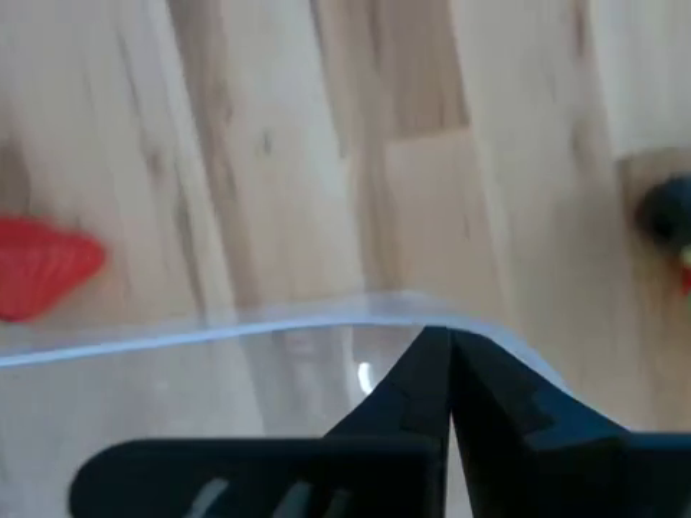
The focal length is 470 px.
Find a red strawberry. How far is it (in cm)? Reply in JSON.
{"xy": [43, 258], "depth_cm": 14.3}
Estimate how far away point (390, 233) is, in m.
0.152
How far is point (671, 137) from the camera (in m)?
0.151
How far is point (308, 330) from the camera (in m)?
0.154
